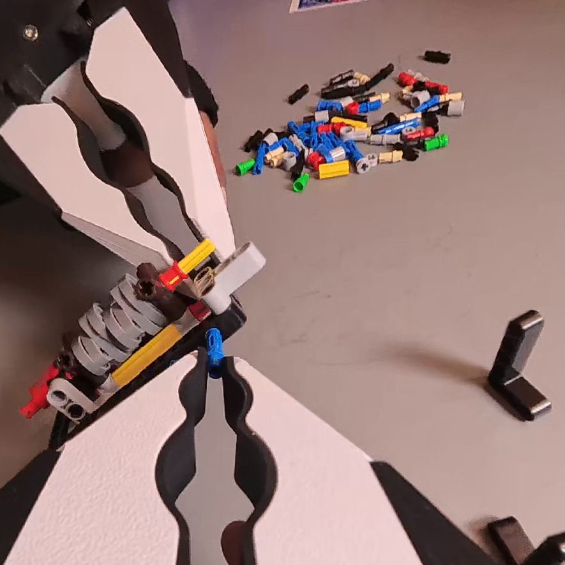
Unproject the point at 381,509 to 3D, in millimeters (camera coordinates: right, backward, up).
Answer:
(16, -80, -37)

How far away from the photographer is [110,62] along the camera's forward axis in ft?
0.67

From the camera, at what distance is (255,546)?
0.229 feet

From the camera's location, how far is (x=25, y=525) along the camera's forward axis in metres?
0.07

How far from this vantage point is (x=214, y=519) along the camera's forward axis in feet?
0.59

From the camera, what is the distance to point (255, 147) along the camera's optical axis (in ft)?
1.15

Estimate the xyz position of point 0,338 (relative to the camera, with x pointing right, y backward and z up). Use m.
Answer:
(-0.155, -0.264, -0.030)

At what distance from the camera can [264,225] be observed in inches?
11.82

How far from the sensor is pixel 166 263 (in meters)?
0.19

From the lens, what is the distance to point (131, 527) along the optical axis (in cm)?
7.1

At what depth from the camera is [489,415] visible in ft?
0.66
